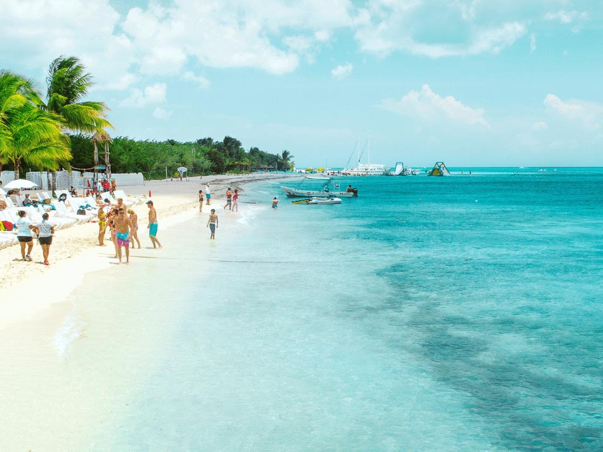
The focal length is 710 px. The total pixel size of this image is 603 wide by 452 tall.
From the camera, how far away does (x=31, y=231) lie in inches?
607

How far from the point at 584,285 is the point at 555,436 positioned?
1000 centimetres

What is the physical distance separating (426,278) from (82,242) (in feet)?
32.0

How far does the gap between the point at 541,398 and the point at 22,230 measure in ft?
36.6

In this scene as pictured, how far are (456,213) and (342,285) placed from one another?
31950 millimetres

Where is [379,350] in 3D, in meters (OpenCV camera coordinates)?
(1.11, 1.76, 10.06)

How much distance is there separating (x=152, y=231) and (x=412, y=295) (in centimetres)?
773

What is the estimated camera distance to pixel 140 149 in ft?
228

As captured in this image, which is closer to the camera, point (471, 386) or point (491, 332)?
point (471, 386)

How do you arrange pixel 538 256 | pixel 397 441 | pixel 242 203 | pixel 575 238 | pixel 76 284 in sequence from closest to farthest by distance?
pixel 397 441, pixel 76 284, pixel 538 256, pixel 575 238, pixel 242 203

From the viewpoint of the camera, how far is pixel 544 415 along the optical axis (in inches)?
305

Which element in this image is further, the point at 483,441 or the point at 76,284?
the point at 76,284

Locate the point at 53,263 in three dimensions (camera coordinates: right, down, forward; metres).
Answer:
(-5.51, 0.83, 15.69)

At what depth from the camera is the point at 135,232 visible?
1865cm

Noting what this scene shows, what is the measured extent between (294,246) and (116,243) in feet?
24.8

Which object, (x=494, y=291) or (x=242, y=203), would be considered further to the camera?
(x=242, y=203)

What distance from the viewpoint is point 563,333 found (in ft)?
37.7

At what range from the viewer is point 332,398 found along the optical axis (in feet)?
26.3

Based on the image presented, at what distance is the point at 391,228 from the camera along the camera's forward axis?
3224cm

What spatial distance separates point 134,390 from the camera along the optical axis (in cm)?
794

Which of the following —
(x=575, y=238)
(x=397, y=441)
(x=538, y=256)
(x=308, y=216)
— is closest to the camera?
(x=397, y=441)

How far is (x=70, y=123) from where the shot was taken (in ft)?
124

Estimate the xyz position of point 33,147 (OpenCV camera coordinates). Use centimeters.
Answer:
(-1271, -371, 3353)
